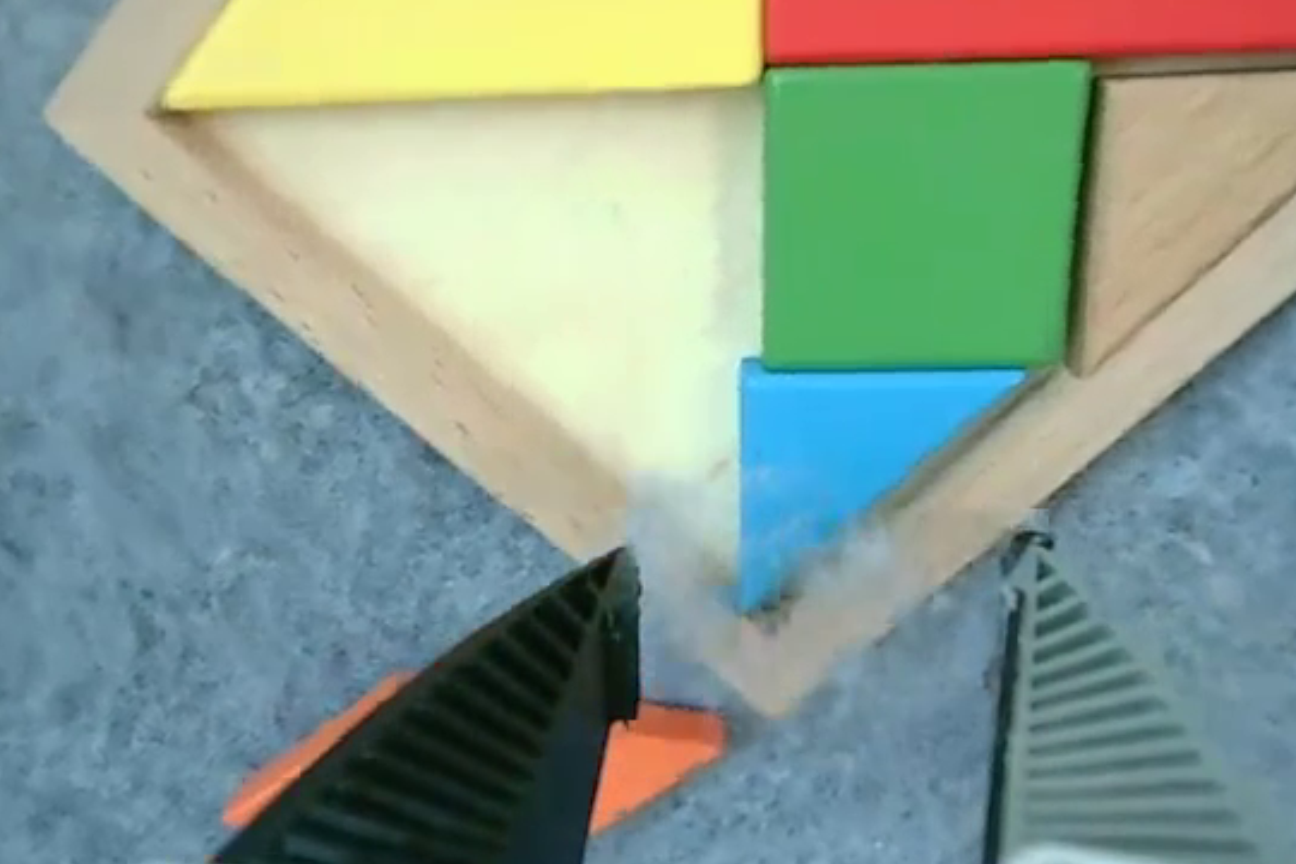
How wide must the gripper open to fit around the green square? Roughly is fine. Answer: 34 millimeters
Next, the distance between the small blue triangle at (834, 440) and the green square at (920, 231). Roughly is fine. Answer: 28 millimeters
